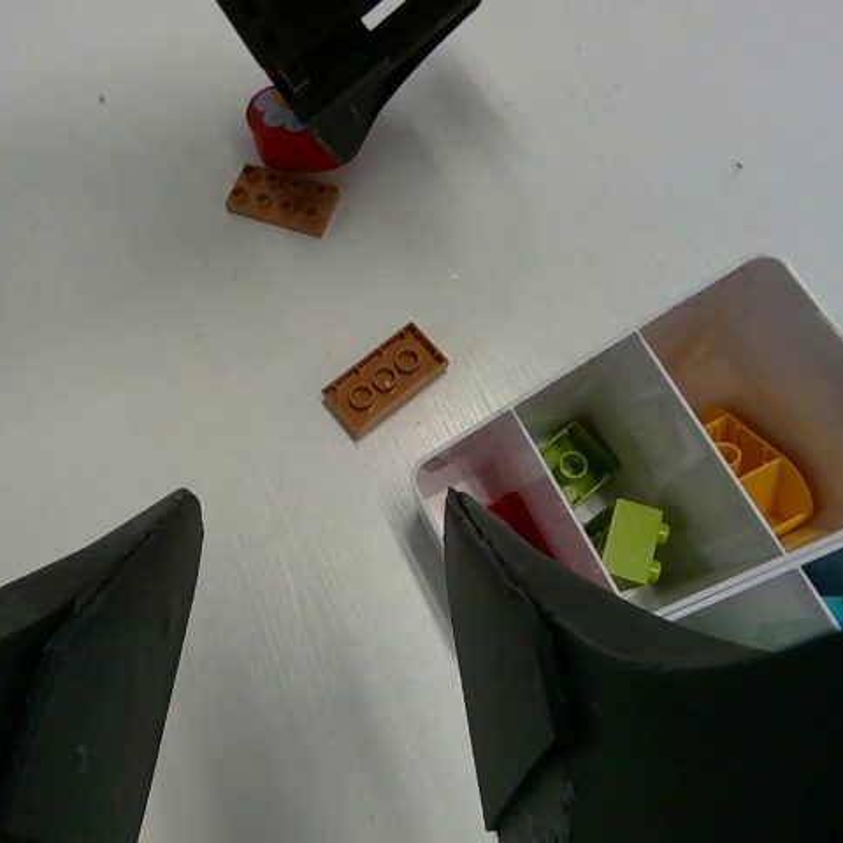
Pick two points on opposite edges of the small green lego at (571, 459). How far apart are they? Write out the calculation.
True span ≈ 3.3 cm
Endpoints: (551, 439), (599, 487)
Span in the image = sqrt((599 - 551)^2 + (487 - 439)^2) = 68 px
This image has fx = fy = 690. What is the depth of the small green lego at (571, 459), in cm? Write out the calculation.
Distance = focal length * true span / span in the image = 690 * 3.3 / 68 = 33.5 cm
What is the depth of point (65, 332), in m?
0.42
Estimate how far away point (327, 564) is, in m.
0.36
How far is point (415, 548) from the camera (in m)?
0.35
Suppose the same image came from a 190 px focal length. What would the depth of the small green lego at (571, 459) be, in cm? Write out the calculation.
Distance = focal length * true span / span in the image = 190 * 3.3 / 68 = 9.2 cm
